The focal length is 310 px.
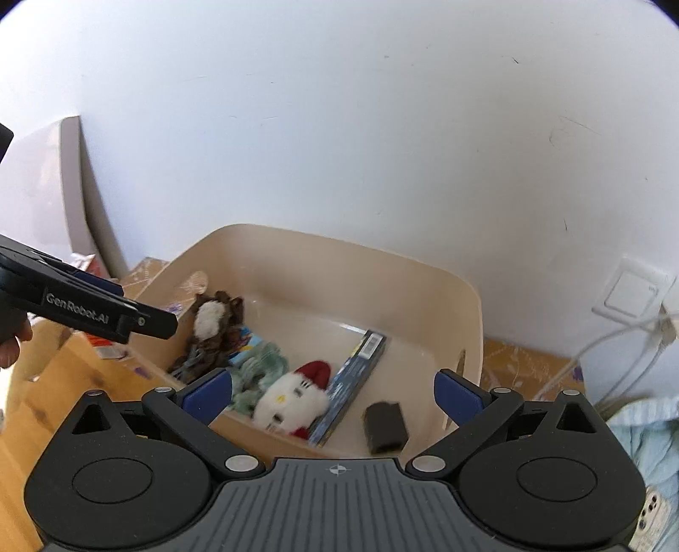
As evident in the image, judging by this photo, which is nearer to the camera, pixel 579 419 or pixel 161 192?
pixel 579 419

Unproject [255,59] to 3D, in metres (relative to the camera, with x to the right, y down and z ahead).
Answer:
(-0.086, -0.245, 0.257)

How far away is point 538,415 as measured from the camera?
0.225 feet

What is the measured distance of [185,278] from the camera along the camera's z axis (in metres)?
0.303

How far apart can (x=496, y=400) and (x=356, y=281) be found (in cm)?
27.7

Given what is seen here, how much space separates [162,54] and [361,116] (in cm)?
27.5

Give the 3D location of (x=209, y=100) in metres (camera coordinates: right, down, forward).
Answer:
(-0.150, -0.222, 0.296)

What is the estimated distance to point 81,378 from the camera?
0.303m

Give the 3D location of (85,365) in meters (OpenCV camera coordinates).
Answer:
(-0.354, 0.109, 0.321)

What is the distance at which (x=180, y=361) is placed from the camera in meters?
0.284

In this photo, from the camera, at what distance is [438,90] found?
23.9 cm

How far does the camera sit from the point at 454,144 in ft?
0.877

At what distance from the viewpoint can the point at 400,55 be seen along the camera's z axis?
0.743 feet

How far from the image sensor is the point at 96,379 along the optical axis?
305mm

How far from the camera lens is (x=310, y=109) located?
284 mm

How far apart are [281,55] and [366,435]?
389 millimetres

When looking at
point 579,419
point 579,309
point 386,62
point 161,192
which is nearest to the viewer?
point 579,419

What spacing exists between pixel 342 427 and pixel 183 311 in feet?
0.651

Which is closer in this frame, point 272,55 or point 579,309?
point 272,55

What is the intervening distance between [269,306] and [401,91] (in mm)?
299

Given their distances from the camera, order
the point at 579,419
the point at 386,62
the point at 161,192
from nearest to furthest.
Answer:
the point at 579,419
the point at 386,62
the point at 161,192

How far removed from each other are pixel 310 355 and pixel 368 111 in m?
0.268

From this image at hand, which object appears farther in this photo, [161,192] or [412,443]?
[161,192]
